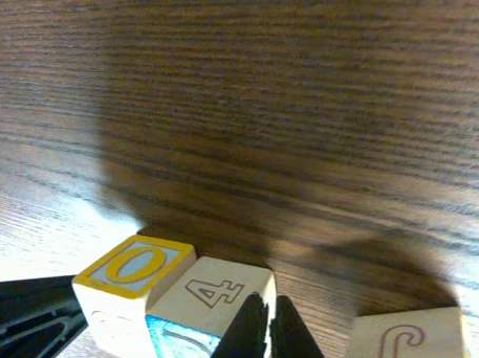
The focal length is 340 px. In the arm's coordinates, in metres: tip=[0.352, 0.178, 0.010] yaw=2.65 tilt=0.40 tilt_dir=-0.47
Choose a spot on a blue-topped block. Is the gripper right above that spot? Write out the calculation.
Blue-topped block: at (183, 345)
Where the gripper would land: (289, 270)
Gap right in the picture ≈ -0.020 m
Gap up in the picture ≈ -0.010 m
Picture right, in the arm's axes = (cos(yaw), sin(yaw)) = (cos(2.65), sin(2.65)) = (-0.882, 0.472)
Picture up, in the arm's axes = (-sin(yaw), cos(yaw)) = (-0.472, -0.882)
Move = gap right * picture right + gap up * picture up = -0.020 * (-0.882, 0.472) + (-0.010) * (-0.472, -0.882) = (0.022, -0.001) m
Target = tip + move = (0.352, 0.178) + (0.022, -0.001) = (0.374, 0.177) m
Length of the move = sqrt(0.022^2 + (-0.001)^2) = 0.022 m
Lined up (within 0.02 m)? 0.022 >= 0.02, so no
